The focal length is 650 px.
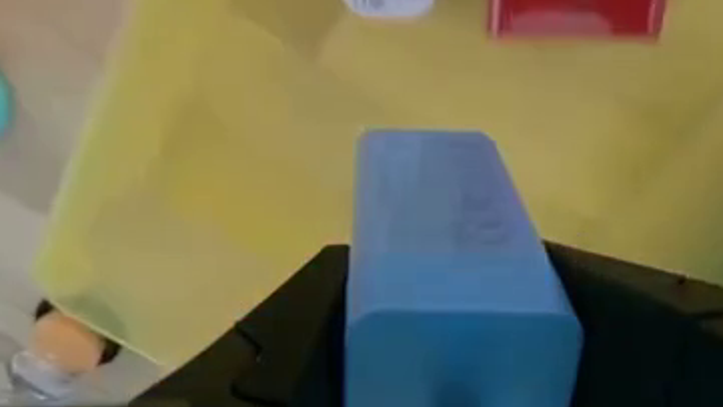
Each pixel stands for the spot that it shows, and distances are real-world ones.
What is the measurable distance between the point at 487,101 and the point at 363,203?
14.1 centimetres

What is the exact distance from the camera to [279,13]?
0.758 feet

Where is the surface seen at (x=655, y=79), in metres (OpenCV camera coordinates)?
(0.100, -0.042, 0.216)

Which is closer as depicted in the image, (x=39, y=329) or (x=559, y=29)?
(x=559, y=29)

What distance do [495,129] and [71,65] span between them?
0.170m

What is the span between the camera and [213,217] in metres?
0.284

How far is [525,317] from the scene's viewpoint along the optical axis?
0.249 ft

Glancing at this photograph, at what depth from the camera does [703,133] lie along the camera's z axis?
223mm

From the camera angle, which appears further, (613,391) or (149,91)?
(149,91)

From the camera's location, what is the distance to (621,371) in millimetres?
70

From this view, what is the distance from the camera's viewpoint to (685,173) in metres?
0.232

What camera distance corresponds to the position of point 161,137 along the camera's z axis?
0.269m

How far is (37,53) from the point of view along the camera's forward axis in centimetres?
26.2

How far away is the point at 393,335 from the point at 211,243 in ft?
0.742

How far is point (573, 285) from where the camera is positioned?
8.4 cm

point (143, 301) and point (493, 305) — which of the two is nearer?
point (493, 305)

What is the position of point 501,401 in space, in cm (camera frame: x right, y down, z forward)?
(1.7, 2.4, 8.0)

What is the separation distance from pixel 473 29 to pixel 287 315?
16.6 cm

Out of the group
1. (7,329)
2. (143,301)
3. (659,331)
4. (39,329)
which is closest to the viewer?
(659,331)

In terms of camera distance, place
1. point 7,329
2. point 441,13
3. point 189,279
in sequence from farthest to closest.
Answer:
point 7,329
point 189,279
point 441,13

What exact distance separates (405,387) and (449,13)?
0.544 feet

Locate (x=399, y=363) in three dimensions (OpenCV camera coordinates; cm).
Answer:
(0.5, 1.9, 7.8)

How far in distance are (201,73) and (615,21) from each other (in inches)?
6.02
